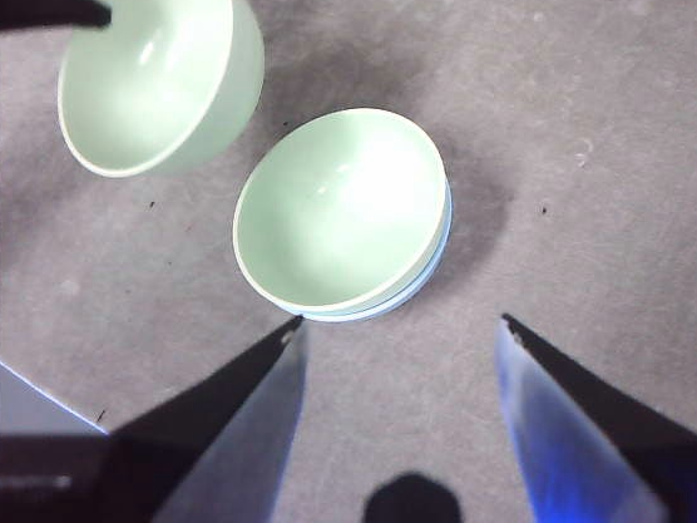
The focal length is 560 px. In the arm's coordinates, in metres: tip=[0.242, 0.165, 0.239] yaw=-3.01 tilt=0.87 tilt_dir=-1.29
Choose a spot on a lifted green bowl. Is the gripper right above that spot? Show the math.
Lifted green bowl: pixel (156, 53)
Spot straight below the gripper: (464, 445)
Gap right in the image ≈ -0.191 m
Gap up in the image ≈ 0.236 m
Image right, in the arm's axes = (cos(yaw), sin(yaw)) = (cos(-3.01), sin(-3.01)) = (-0.991, -0.131)
Image up, in the arm's axes = (-sin(yaw), cos(yaw)) = (0.131, -0.991)
Move = gap right * image right + gap up * image up = -0.191 * (-0.991, -0.131) + 0.236 * (0.131, -0.991) = (0.220, -0.209) m
New position = tip + move = (0.242, 0.165) + (0.220, -0.209) = (0.462, -0.044) m
Distance to move = sqrt(0.220^2 + (-0.209)^2) = 0.303 m
Lined up (within 0.02 m)? 0.303 >= 0.02, so no
